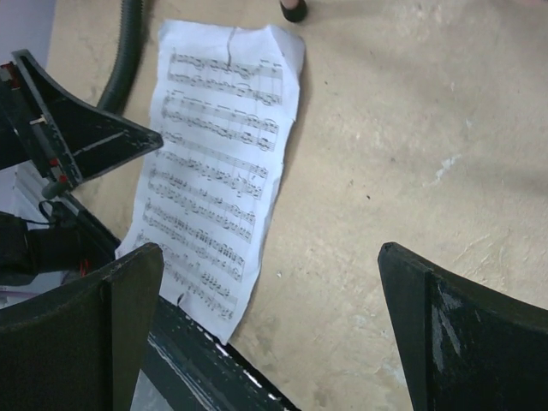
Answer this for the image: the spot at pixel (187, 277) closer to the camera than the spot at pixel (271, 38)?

Nope

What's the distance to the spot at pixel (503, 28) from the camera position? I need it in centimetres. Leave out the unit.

22.5

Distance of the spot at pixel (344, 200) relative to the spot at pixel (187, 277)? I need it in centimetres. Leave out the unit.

20.5

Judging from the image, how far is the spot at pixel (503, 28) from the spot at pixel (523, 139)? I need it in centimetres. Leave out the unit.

6.9

